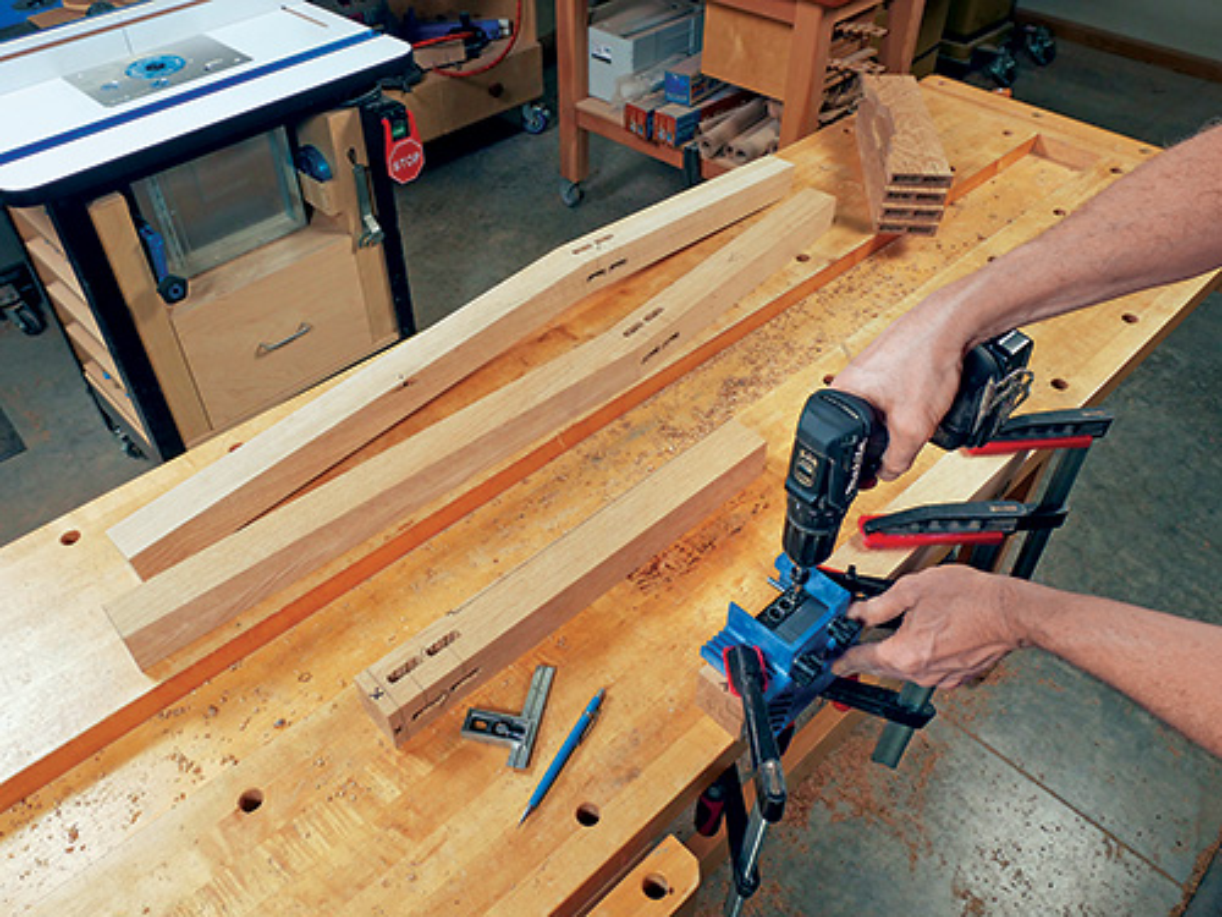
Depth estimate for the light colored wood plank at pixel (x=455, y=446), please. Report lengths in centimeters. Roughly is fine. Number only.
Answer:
109
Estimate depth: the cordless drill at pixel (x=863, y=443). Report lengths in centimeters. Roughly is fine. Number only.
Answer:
95
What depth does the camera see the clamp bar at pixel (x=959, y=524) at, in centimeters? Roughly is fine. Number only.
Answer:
105
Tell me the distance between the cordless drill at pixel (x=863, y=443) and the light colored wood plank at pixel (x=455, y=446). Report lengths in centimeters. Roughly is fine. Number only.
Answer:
37
